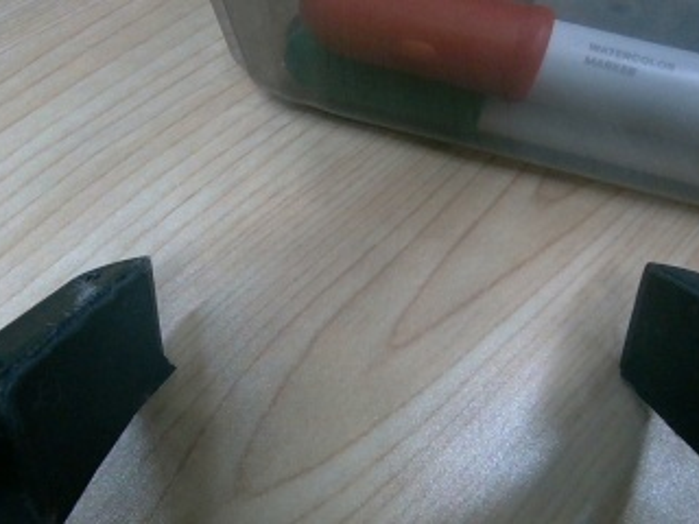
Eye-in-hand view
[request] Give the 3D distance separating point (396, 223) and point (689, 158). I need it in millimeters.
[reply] 65 mm or so.
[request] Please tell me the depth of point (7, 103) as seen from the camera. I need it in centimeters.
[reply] Depth: 12.4 cm.
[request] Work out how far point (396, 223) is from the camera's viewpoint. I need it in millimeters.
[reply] Looks like 113 mm.
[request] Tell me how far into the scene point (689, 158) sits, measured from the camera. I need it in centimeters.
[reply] 10.3 cm or so.
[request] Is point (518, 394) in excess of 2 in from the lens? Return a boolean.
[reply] true
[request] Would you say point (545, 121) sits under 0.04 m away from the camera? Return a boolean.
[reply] false
